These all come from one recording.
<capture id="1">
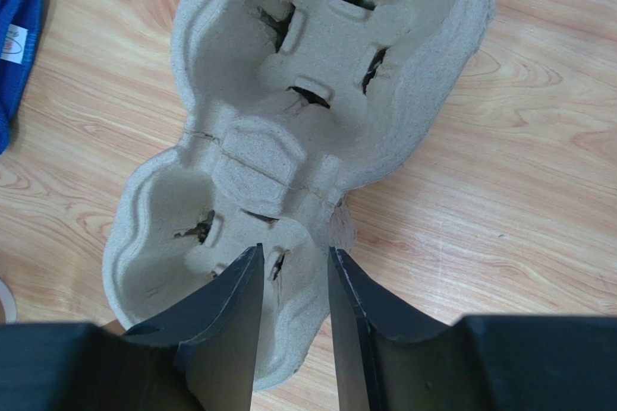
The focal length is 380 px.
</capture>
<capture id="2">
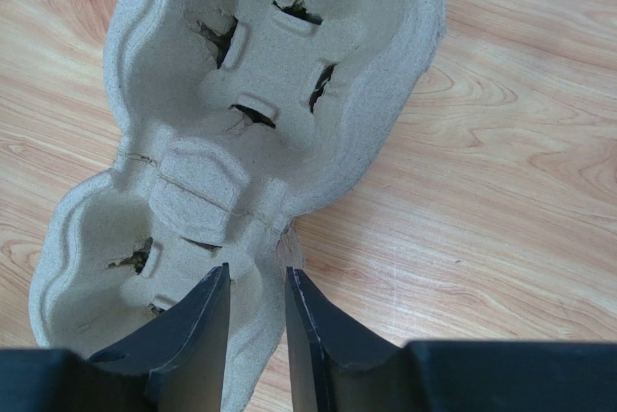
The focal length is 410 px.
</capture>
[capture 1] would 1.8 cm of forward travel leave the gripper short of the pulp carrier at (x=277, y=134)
Yep
